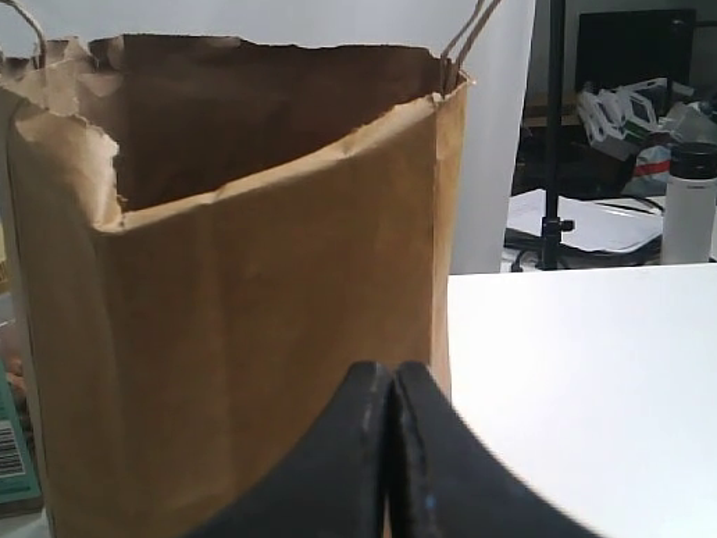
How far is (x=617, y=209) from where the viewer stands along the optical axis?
128.3 centimetres

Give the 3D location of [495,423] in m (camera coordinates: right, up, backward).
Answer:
(0.099, -0.112, -0.496)

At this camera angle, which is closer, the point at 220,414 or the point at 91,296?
the point at 91,296

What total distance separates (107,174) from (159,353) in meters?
0.053

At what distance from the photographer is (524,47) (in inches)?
35.41

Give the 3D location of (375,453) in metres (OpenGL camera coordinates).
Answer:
(0.002, -0.024, -0.088)

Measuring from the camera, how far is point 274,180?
197 mm

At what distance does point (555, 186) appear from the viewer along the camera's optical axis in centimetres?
99.3

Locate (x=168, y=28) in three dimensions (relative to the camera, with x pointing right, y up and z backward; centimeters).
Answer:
(-28.0, 35.6, -102.2)

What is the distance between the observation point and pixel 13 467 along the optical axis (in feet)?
1.407

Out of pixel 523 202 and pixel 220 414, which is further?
pixel 523 202

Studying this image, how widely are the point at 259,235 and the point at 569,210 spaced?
1180mm

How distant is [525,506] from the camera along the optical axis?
0.072 m

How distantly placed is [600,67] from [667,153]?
27.70 inches

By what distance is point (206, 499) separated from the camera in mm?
227

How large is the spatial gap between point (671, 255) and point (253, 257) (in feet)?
3.320

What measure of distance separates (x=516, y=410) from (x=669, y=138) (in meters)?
3.003

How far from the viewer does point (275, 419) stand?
0.225m

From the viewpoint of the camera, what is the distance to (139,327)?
19.6cm

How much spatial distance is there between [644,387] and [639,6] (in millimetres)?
3410

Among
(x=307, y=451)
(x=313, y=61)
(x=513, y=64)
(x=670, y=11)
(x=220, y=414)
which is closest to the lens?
(x=307, y=451)

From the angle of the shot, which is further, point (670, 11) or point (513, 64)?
point (670, 11)

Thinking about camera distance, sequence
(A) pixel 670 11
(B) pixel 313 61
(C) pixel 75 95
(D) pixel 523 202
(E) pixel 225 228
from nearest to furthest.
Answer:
1. (E) pixel 225 228
2. (C) pixel 75 95
3. (B) pixel 313 61
4. (D) pixel 523 202
5. (A) pixel 670 11
